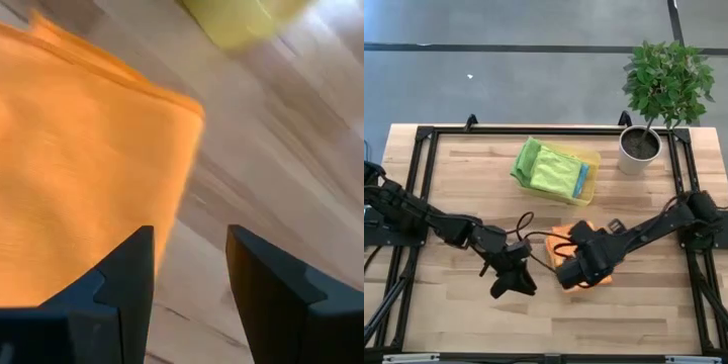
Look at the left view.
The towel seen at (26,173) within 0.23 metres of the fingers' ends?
yep

